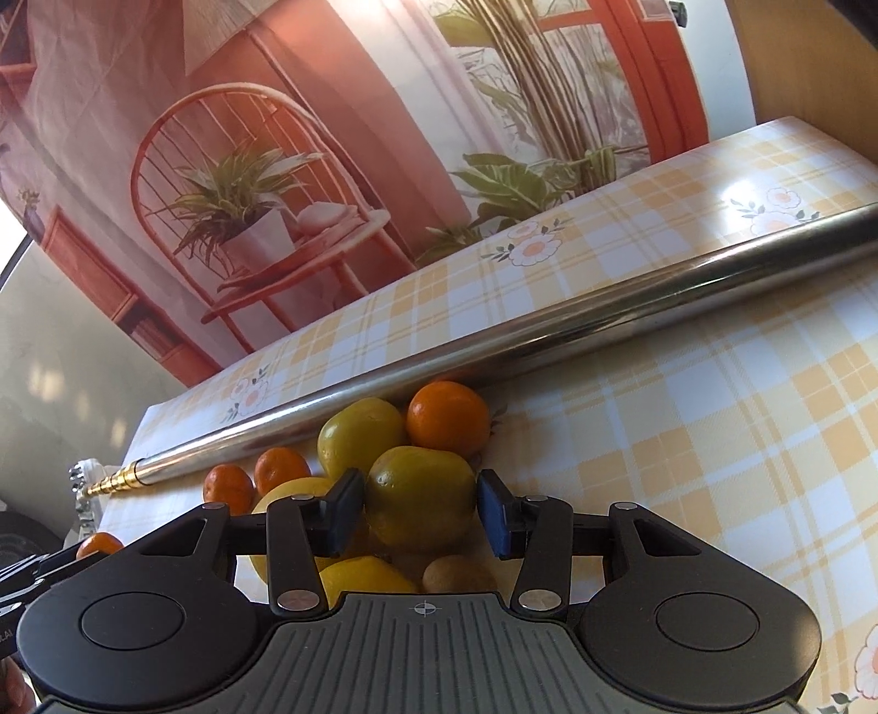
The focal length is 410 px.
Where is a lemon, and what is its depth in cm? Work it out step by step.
Location: (370, 427)
Endpoints: (322, 466), (396, 408)
Size in the image = sqrt((396 - 322)**2 + (466 - 408)**2) = 94 px
Actual size ~ 4.5 cm
Depth = focal length * actual size / size in the image = 410 * 4.5 / 94 = 19.6 cm
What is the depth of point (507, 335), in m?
0.188
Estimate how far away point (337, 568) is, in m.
0.137
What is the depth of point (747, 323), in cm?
14.4
